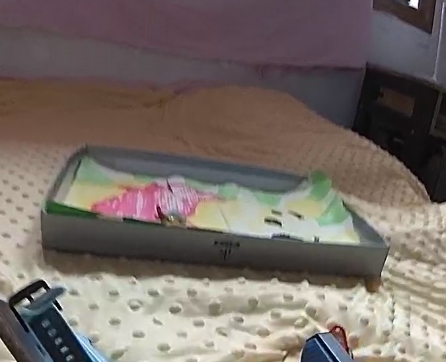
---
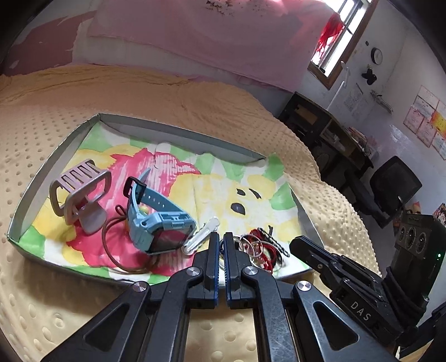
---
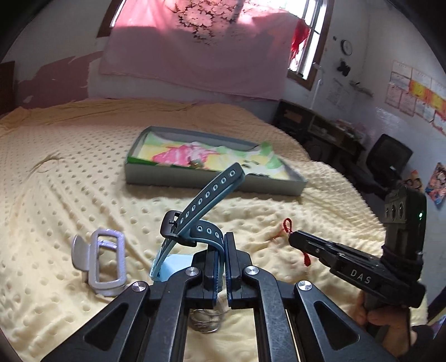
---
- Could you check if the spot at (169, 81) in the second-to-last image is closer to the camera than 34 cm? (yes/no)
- No
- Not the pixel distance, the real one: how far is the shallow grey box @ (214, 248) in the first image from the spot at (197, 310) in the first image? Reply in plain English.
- The distance is about 7.2 cm.
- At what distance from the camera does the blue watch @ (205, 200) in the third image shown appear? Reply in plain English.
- It's 8.6 cm away.
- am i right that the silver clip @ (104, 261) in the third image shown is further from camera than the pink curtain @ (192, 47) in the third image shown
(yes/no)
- No
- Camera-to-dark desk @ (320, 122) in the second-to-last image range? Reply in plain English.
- About 80.2 cm from the camera.
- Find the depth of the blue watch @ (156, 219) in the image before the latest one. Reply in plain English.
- Approximately 11.7 cm.
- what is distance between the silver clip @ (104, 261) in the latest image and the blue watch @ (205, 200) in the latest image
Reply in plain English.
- My estimate is 13.9 cm.
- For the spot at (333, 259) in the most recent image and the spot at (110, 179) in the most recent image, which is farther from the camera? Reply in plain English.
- The spot at (110, 179) in the most recent image, I'd say.
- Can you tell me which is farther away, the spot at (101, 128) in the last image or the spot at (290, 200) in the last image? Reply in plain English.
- The spot at (101, 128) in the last image is further.
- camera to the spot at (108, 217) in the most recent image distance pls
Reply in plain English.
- Around 17.4 cm.
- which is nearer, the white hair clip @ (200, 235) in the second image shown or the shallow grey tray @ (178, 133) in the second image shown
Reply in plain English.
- The white hair clip is closer to the camera.
